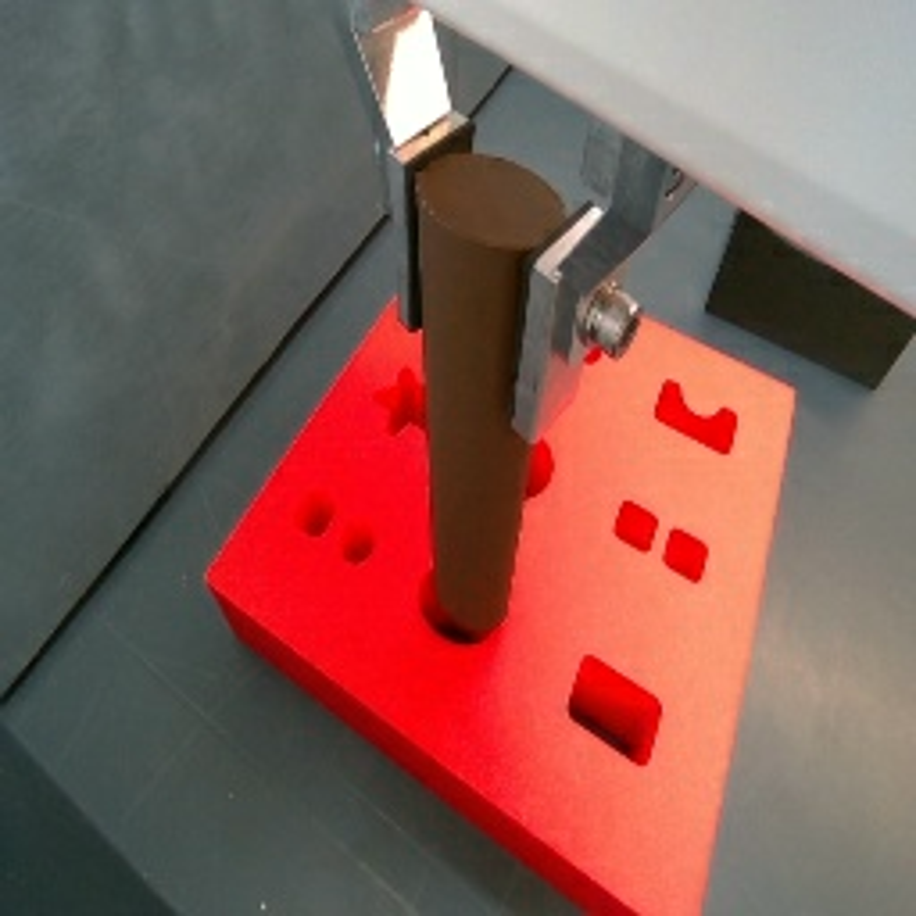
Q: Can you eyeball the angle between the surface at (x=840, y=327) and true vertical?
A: 1°
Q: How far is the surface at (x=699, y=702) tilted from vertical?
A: 89°
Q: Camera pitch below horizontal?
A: 53°
